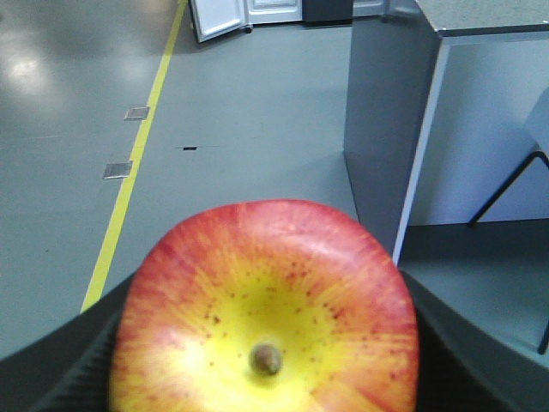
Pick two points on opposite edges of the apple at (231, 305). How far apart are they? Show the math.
Physical size ~ 5.9 cm
Edge pixels: (125, 305), (413, 305)
Size in pixels = 413 - 125 = 288 px
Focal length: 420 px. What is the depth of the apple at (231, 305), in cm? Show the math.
Distance from the camera = focal length * physical size / size in pixels = 420 * 5.9 / 288 = 8.6 cm
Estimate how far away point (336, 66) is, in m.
2.47
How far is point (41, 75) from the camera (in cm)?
264.4
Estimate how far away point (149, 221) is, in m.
1.72
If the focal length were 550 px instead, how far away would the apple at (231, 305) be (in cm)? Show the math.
Distance from the camera = focal length * physical size / size in pixels = 550 * 5.9 / 288 = 11.3 cm
